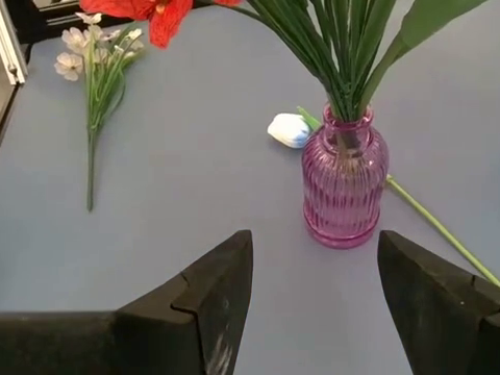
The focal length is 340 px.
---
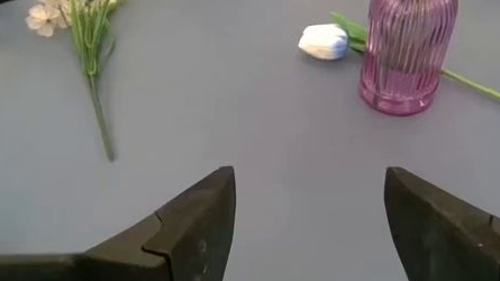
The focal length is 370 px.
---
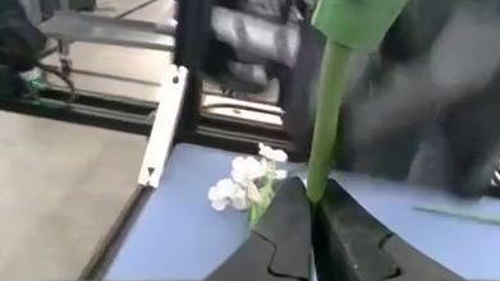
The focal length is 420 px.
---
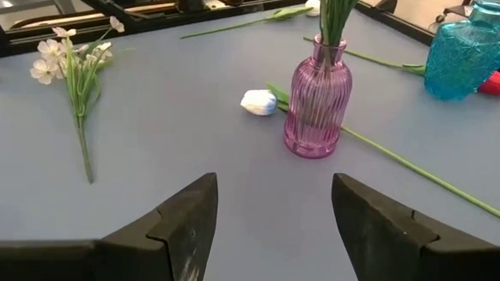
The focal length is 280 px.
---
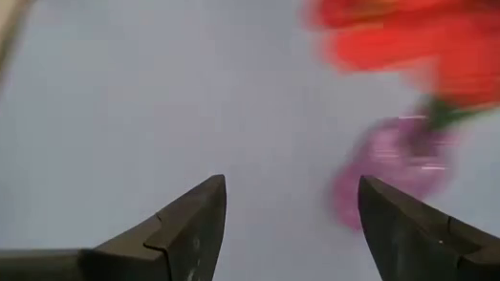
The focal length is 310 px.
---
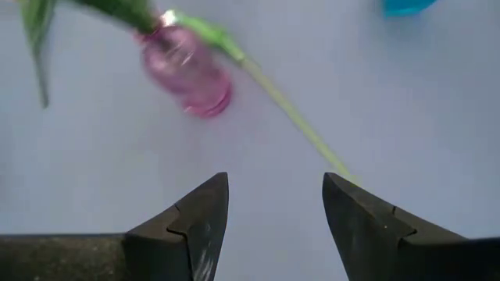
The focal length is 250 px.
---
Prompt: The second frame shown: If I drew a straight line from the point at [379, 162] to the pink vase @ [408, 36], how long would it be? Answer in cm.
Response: 9.2 centimeters or so.

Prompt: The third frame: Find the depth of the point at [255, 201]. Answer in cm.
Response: About 42.0 centimeters.

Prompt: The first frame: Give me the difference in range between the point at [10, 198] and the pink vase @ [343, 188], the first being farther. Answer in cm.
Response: Just about 15.9 centimeters.

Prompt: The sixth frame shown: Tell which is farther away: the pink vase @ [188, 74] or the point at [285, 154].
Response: It's the point at [285, 154].

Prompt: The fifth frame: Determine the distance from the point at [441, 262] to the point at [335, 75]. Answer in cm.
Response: About 29.6 centimeters.

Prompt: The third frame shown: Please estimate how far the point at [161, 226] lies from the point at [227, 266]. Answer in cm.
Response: Looks like 35.6 centimeters.

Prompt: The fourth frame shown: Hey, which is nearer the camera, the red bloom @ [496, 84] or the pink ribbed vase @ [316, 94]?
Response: The pink ribbed vase is nearer.

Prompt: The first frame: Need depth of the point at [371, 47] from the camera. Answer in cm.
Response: About 15.4 centimeters from the camera.

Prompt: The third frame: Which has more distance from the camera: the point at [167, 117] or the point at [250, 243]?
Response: The point at [167, 117] is more distant.

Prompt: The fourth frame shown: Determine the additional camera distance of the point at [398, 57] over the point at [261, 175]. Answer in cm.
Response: The point at [398, 57] is 18.7 centimeters farther back.

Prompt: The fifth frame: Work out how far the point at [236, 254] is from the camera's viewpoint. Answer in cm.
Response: Looks like 24.8 centimeters.

